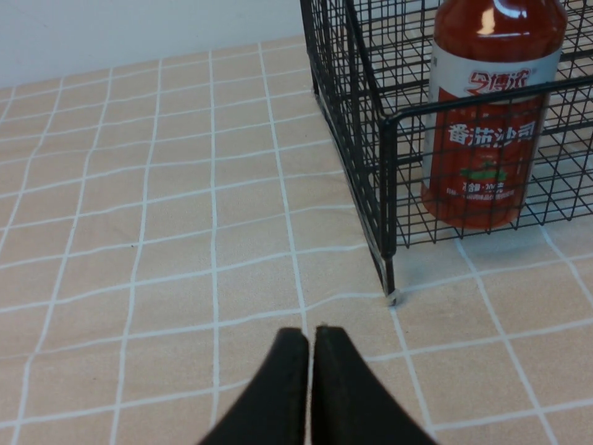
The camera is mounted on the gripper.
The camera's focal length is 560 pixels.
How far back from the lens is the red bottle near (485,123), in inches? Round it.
Approx. 9 inches.
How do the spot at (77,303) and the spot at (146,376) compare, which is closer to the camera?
The spot at (146,376).
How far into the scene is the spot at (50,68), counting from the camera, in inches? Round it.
Approx. 21 inches.
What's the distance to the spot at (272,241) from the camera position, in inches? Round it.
Approx. 13 inches.
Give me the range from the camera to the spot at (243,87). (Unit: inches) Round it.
Approx. 19 inches.
